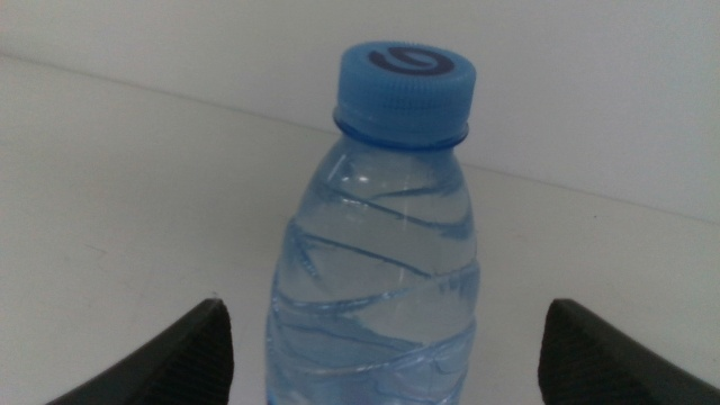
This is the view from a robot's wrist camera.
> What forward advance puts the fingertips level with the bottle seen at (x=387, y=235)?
The bottle seen at (x=387, y=235) is 203 mm ahead.
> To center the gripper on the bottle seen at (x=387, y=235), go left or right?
Right, judging by the image.
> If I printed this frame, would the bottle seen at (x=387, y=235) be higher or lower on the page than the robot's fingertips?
In the frame, the bottle seen at (x=387, y=235) appears higher than the robot's fingertips.
